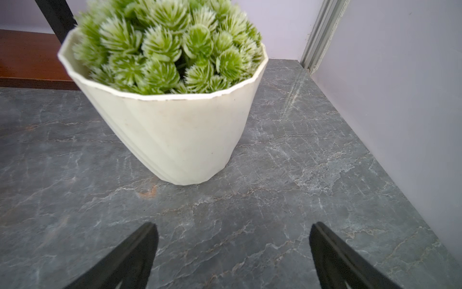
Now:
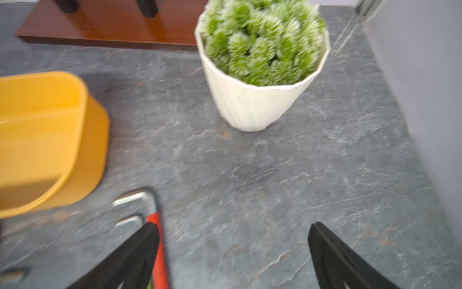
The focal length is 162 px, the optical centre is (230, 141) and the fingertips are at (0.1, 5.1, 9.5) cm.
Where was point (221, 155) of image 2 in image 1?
[135, 229]
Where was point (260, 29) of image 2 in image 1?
[154, 14]
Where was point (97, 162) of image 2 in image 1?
out of view
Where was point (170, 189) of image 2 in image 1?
out of view
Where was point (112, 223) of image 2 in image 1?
out of view
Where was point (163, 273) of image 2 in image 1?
out of view
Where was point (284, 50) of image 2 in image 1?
[196, 47]
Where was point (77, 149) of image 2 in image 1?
out of view
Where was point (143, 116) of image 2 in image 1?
[14, 174]
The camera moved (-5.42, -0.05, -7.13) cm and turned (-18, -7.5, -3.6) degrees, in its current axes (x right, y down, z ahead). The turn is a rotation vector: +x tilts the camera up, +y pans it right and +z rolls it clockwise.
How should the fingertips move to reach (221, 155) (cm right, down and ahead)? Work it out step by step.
Same point in image 1: (135, 229)
Lens distortion: small
With the camera's turn undone = (135, 229) rotated by (18, 7.5, 3.6) degrees = (166, 163)
Disparity in x = 166 - 221 = -55 px
Pixels from centre = 166 - 230 = -64 px
Depth = (focal length × move right - pixels from centre × move ahead) / disparity = (162 × (-5.42) - (-64) × (-7.13)) / (-55) = (-878.04 - 456.32) / (-55) = -1334.36 / (-55) = 24.3 cm
Right of the camera ≈ -1.5 cm
Down from the camera ≈ 1.9 cm
Offset = (right, down, depth) - fingertips = (-1.5, 1.9, 24.3) - (0.1, 5.1, 9.5) = (-1.6, -3.2, 14.8) cm
Between the fingers? no
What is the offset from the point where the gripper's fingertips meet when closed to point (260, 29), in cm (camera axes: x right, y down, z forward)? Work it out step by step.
Same point in image 1: (154, 14)
Lens distortion: small
With the camera's turn undone = (154, 14) rotated by (18, 7.5, 3.6) degrees = (167, -93)
Disparity in y = -93 - 29 = -122 px
Pixels from centre = -93 - 141 = -234 px
Depth = (focal length × move down - pixels from centre × move ahead) / disparity = (162 × (-0.05) - (-234) × (-7.13)) / (-122) = (-8.1 - 1668.42) / (-122) = -1676.52 / (-122) = 13.7 cm
Right of the camera ≈ 2.5 cm
Down from the camera ≈ -8.8 cm
Offset = (right, down, depth) - fingertips = (2.5, -8.8, 13.7) - (0.1, 5.1, 9.5) = (2.4, -13.9, 4.2) cm
Between the fingers? no
